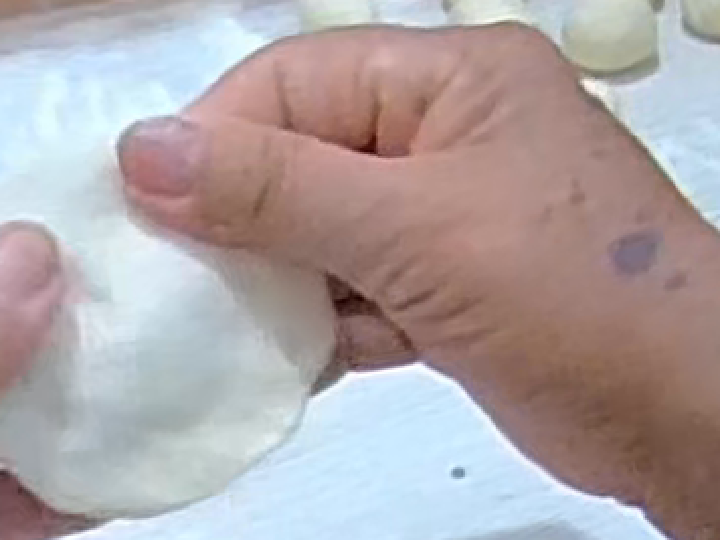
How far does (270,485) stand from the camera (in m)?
0.394

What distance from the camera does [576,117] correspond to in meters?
0.273

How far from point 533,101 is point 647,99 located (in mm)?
240

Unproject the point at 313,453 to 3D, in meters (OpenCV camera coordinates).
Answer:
(-0.012, 0.049, 0.401)

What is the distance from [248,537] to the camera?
383mm

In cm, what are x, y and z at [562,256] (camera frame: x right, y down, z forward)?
(3.5, -0.3, 25.4)

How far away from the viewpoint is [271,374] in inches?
11.28

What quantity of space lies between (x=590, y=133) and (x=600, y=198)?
0.017 m

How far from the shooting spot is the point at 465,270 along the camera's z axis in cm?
25.6

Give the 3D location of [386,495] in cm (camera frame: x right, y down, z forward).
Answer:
(0.7, 5.9, 38.9)

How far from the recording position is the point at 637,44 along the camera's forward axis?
505mm

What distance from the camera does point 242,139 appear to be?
0.274 metres

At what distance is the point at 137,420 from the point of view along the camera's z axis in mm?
281

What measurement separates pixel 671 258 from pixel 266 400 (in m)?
0.083

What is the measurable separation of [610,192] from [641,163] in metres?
0.014

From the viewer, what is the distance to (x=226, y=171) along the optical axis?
0.274 metres

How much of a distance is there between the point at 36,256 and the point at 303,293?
0.048 metres
